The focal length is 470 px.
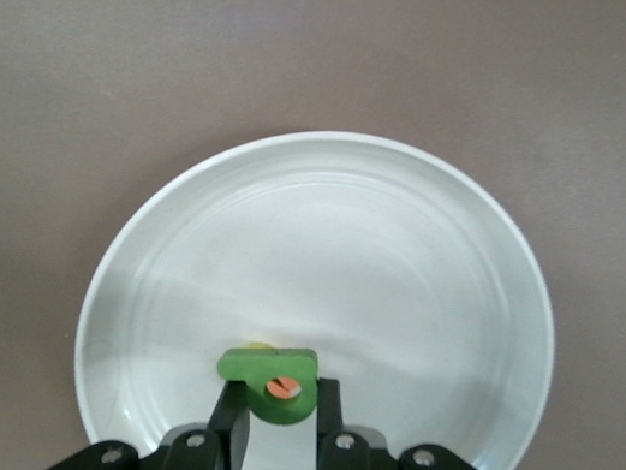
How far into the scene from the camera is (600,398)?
23.4 cm

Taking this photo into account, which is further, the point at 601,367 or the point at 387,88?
the point at 601,367

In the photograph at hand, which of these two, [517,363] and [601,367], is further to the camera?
[601,367]

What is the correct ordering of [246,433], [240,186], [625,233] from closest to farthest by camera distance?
[246,433] → [240,186] → [625,233]

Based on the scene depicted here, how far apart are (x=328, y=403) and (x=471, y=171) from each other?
0.124 meters

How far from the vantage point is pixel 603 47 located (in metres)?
0.202

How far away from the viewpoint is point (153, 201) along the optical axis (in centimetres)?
17.0

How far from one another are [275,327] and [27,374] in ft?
0.376

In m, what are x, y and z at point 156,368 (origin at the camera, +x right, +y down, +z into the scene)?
(-0.069, 0.059, 0.204)

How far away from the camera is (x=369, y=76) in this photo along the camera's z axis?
19.6 cm

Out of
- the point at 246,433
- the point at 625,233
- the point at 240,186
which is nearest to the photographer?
the point at 246,433

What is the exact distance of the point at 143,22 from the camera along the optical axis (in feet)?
0.608

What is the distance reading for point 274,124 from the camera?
0.646 feet

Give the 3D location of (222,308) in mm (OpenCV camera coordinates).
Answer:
(-40, 32, 204)

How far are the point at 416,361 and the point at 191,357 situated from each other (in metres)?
0.103

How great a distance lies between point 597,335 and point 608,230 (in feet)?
0.175

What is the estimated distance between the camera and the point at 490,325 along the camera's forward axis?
209mm

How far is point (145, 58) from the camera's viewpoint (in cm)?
18.8

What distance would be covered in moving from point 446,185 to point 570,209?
7.2cm

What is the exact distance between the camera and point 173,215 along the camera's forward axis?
183 mm

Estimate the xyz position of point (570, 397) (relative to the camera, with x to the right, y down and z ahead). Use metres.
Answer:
(0.130, 0.082, 0.233)

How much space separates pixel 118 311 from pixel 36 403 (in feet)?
0.224
